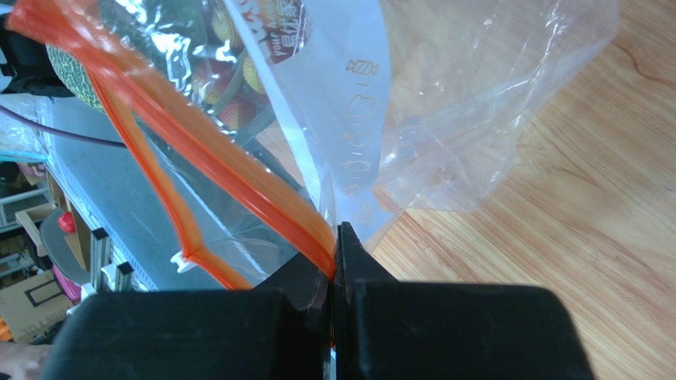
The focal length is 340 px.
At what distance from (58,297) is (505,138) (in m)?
3.684

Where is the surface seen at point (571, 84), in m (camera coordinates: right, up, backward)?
(0.149, 0.066, -0.212)

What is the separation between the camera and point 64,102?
2.307 ft

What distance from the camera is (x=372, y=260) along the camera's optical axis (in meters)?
0.097

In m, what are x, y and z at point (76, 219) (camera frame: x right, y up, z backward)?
(-0.764, -0.092, -1.000)

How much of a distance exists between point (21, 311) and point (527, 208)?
3.644m

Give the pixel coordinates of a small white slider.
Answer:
(181, 261)

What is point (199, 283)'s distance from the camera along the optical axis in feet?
2.004

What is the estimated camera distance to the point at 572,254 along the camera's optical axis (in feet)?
0.796

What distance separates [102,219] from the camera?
798mm

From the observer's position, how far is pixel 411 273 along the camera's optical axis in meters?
0.331

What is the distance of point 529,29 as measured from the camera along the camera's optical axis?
21.5cm

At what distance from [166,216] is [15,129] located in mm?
592

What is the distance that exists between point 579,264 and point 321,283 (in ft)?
0.794

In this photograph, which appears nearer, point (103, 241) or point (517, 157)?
point (517, 157)

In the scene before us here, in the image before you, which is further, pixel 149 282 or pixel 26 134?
pixel 26 134

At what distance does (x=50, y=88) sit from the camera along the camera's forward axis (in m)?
0.422

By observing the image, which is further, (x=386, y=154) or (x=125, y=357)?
(x=386, y=154)
